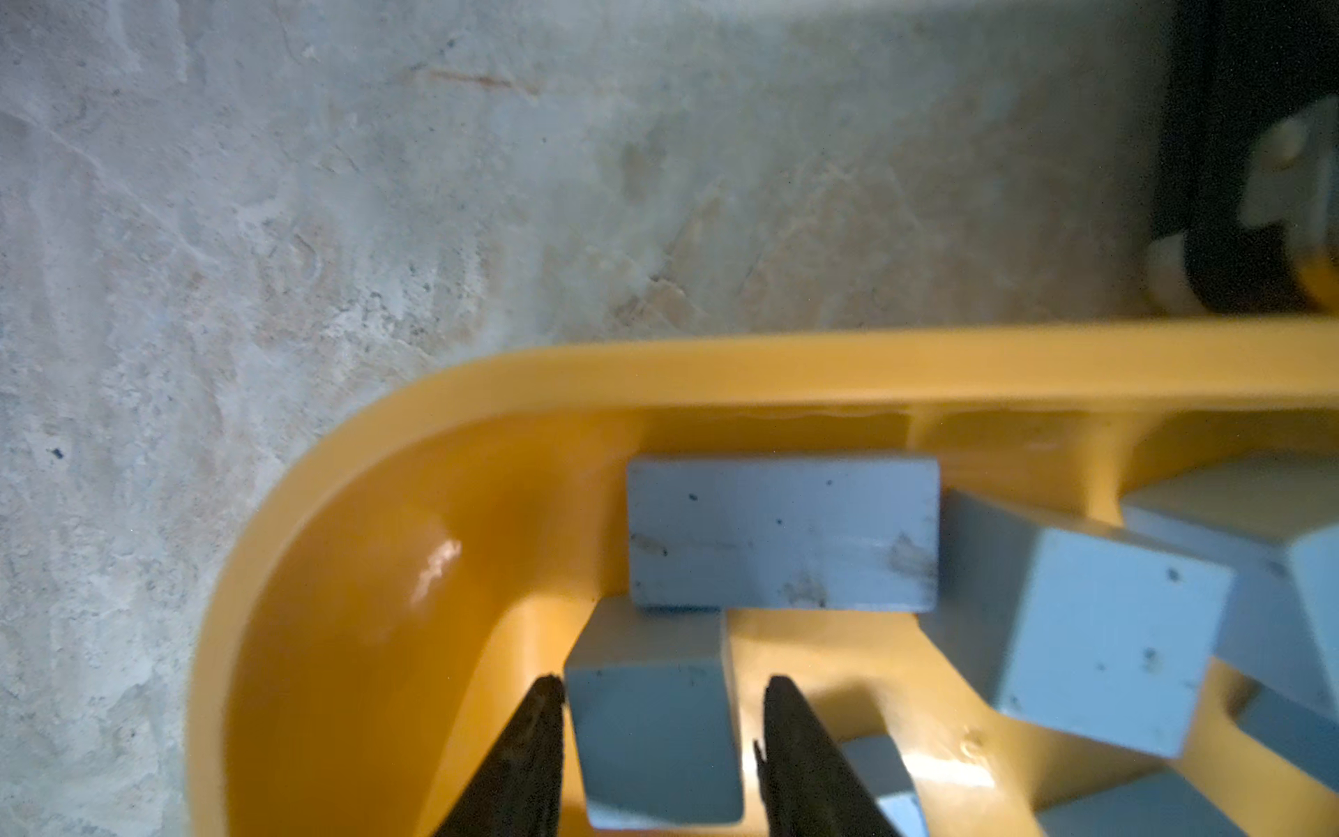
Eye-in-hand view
> Width of the blue building block at pixel x=811, y=533 please. Answer in a sentence.
A gripper closing on the blue building block at pixel x=811, y=533 needs an opening of about 2.8cm.
> What length does the blue building block at pixel x=811, y=533 have? Answer in a sentence.
The estimate for the length of the blue building block at pixel x=811, y=533 is 6.0cm.
> Please tell me the depth of the yellow tray as seen from the camera. Answer in a sentence.
From the viewpoint of this photo, the yellow tray is 8.3cm away.
